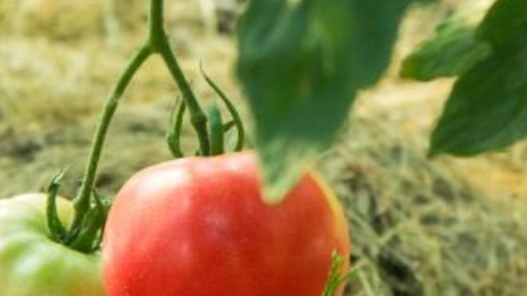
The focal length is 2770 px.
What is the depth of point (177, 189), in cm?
83.4
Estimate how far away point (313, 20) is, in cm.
58.8
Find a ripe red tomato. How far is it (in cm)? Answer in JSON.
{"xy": [220, 261], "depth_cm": 82.9}
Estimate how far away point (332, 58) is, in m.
0.587
